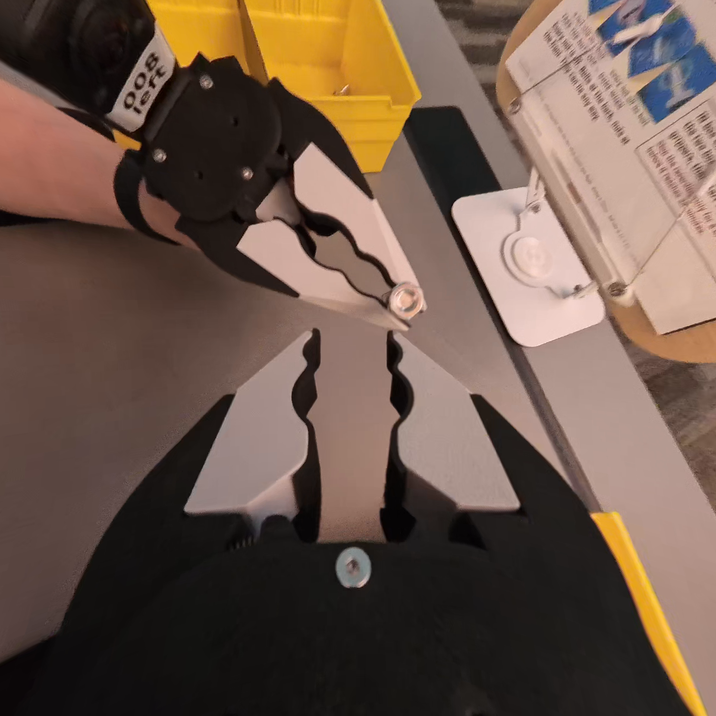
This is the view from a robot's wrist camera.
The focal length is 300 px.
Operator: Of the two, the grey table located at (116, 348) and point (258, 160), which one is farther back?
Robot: The grey table located at (116, 348).
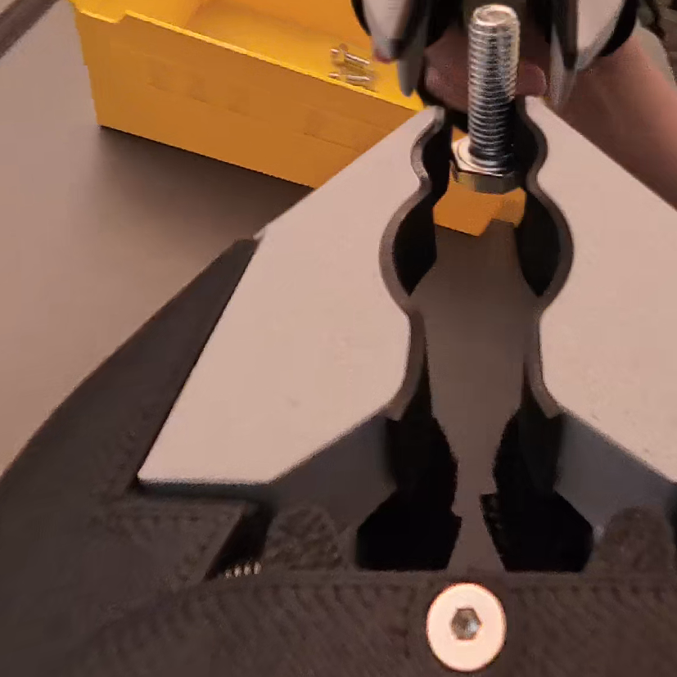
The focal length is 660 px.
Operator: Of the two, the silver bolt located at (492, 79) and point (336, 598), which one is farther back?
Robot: The silver bolt located at (492, 79).
